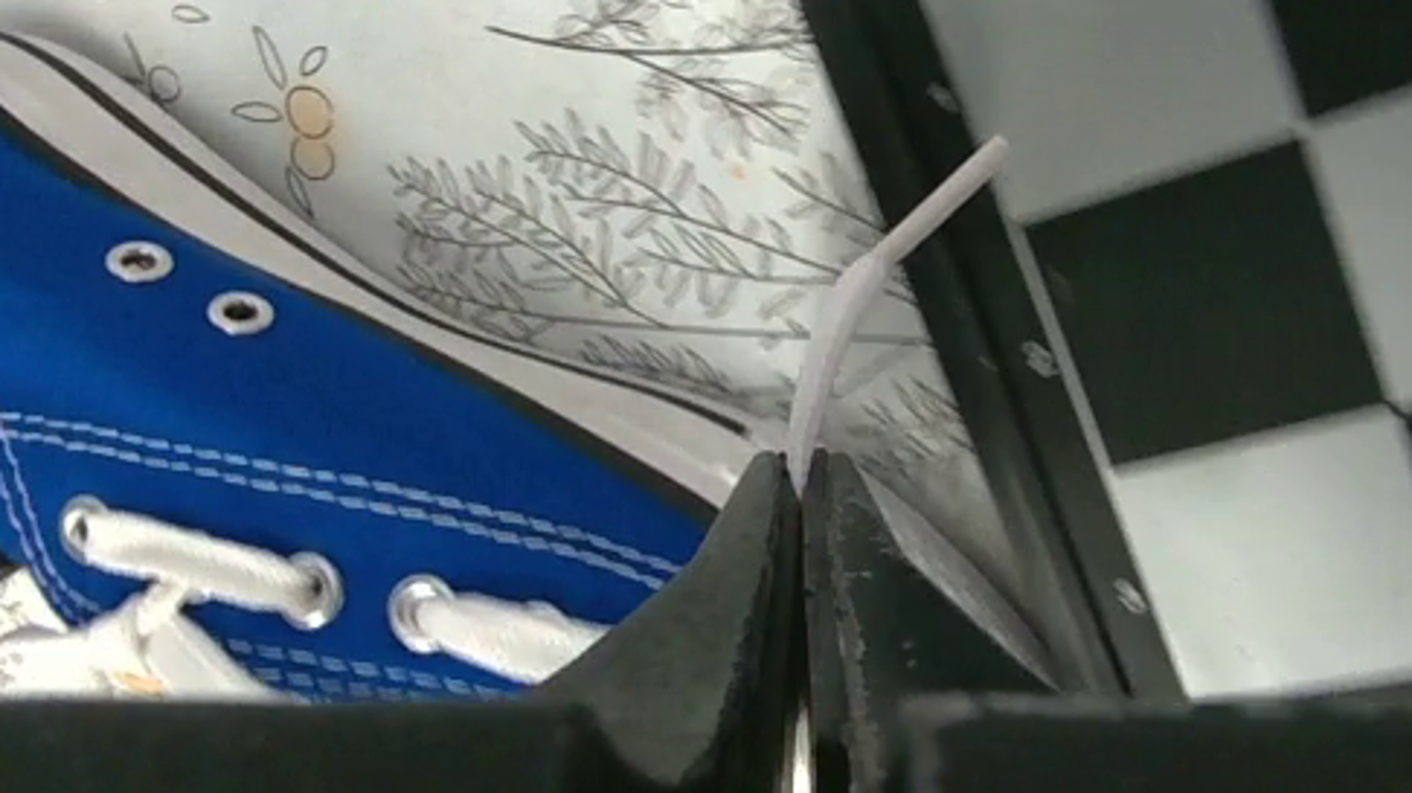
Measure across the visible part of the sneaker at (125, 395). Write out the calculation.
Physical size: about 7.1 cm
Edge pixels: (32, 568), (243, 177)
Size in pixels = sqrt((243 - 32)^2 + (568 - 177)^2) = 444 px
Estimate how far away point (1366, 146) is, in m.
0.140
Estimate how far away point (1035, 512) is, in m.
0.169
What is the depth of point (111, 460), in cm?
17.2
